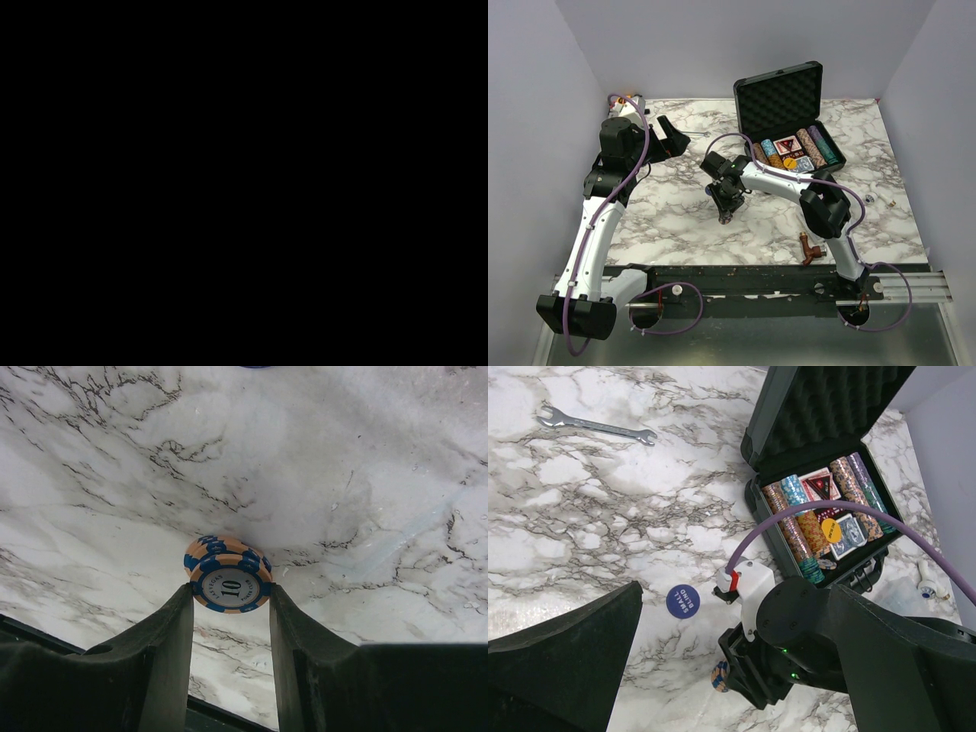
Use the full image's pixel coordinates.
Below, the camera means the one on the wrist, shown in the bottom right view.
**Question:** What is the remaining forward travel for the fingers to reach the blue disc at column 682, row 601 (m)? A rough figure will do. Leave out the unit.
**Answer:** 0.15

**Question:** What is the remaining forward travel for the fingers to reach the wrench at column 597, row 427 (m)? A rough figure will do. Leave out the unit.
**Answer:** 0.33

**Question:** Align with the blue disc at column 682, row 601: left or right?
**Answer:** left

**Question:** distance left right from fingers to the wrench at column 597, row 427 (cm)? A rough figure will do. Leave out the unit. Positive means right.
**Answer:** -20

